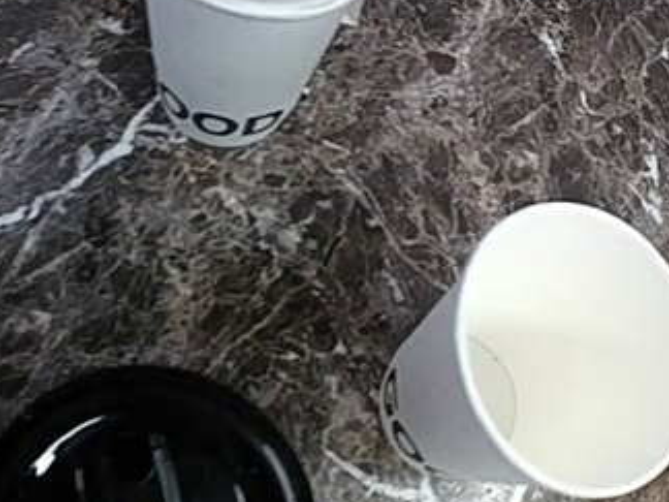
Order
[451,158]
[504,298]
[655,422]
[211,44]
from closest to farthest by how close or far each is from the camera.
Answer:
[655,422] → [211,44] → [504,298] → [451,158]

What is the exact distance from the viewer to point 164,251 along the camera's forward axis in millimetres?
289

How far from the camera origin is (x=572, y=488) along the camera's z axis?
0.181 metres

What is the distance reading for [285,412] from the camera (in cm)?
27.7

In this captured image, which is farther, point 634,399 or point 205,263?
point 205,263

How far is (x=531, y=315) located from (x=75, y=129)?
0.686ft

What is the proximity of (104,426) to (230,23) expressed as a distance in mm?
130

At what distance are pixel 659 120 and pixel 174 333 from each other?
12.03 inches

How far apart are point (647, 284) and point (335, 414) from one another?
0.433 ft

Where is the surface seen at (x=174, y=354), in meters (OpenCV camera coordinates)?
(-0.063, 0.041, 0.274)

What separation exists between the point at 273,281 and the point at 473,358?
9.1 centimetres

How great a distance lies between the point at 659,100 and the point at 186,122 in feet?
0.938

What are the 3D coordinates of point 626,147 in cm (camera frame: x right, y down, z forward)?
(16.6, -5.7, 37.7)

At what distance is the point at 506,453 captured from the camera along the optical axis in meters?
0.178

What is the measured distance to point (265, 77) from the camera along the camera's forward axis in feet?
0.836

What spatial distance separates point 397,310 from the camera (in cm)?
30.5

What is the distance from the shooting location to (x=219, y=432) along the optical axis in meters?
0.180

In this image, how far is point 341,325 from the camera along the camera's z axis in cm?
29.7

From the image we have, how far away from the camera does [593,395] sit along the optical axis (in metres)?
0.247

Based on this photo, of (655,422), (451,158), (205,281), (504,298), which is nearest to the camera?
(655,422)

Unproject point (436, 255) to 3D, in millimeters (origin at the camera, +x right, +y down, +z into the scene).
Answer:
(46, 2, 320)

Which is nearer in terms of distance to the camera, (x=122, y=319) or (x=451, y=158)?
(x=122, y=319)
